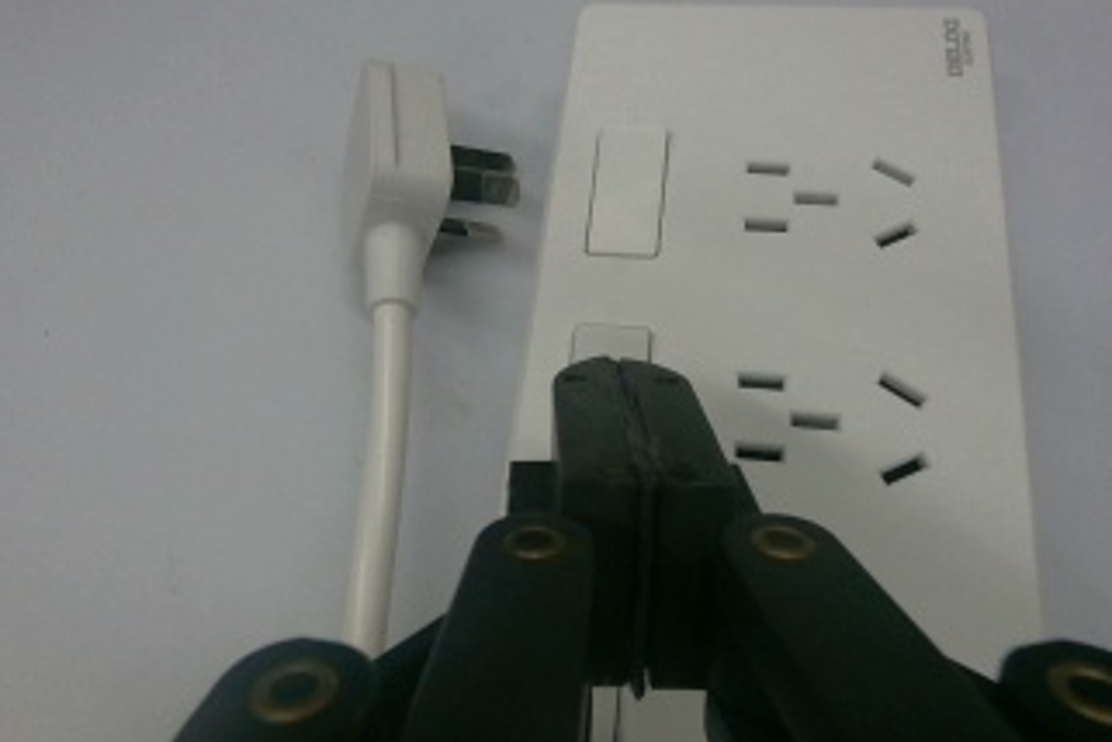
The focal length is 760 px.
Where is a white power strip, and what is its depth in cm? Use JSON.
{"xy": [774, 254], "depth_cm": 13.7}
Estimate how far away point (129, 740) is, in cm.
14.5
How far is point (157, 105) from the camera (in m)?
0.203
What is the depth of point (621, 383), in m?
0.097
